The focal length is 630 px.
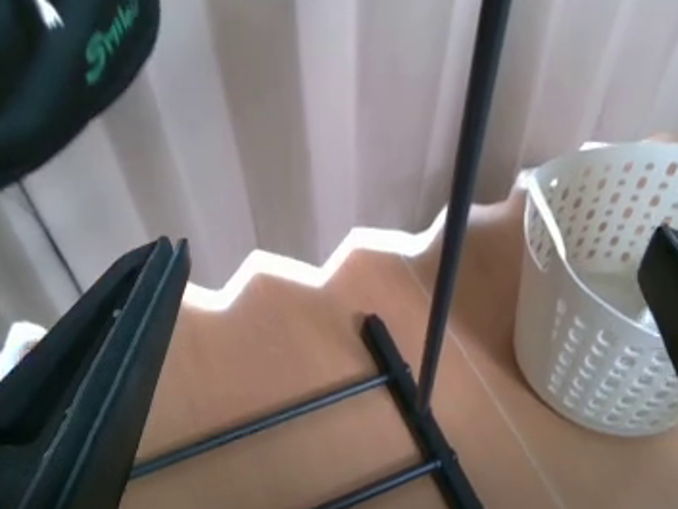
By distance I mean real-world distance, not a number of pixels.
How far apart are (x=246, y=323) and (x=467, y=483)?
0.464 metres

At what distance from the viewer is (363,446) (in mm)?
958

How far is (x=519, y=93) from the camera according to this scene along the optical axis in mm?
1116

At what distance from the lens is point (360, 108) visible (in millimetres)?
1048

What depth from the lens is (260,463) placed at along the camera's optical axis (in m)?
0.942

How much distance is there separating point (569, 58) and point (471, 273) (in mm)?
423

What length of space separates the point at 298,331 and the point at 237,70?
0.447 meters

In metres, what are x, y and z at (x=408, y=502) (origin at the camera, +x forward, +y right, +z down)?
(0.899, 0.100, 0.365)

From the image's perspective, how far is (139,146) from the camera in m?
0.892

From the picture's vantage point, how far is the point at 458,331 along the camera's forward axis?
3.592ft

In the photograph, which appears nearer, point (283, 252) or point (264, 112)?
point (264, 112)

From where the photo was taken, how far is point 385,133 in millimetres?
1084

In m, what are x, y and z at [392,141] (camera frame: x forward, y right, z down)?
(1.095, 0.092, -0.195)

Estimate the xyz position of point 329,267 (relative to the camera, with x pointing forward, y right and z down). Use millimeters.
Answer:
(1193, -20, 27)

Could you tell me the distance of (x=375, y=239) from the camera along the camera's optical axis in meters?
1.237

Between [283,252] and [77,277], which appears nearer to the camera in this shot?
[77,277]

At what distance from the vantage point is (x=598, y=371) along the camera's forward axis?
0.820m

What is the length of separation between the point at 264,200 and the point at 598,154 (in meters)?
0.548

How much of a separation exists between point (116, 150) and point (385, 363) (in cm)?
52.4

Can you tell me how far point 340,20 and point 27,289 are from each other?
59.4 cm

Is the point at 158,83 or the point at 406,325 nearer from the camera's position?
the point at 158,83
